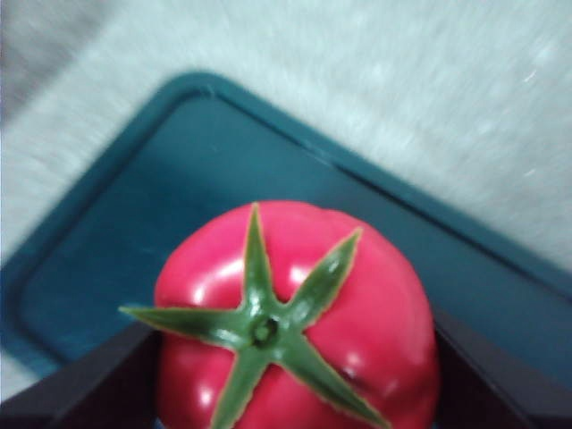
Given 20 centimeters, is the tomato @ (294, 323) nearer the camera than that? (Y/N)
Y
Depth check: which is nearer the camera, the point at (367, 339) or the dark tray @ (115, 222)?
The point at (367, 339)
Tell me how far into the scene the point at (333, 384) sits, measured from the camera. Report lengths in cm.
8.2 centimeters
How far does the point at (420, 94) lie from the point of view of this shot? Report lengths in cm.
21.6 centimeters
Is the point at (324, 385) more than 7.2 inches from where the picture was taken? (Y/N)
N
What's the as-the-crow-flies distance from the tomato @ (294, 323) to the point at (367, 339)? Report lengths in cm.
1.6 centimeters
